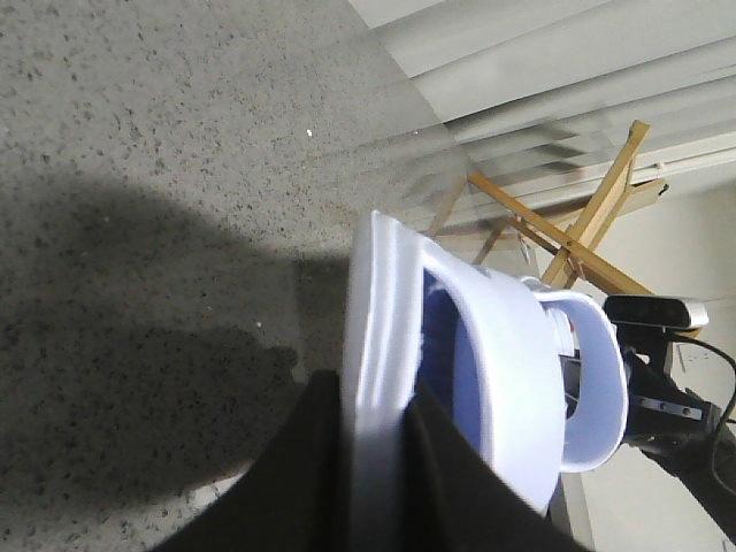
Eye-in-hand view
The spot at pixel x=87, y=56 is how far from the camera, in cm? 20.2 centimeters
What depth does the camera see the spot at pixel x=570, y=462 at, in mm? 237 millimeters
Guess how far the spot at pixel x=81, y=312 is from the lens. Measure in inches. 7.0 inches
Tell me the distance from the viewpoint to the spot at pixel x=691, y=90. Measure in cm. 86.8 centimeters
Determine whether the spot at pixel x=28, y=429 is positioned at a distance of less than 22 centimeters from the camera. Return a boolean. true
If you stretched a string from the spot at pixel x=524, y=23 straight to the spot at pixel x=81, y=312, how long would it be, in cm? 56.1 centimeters
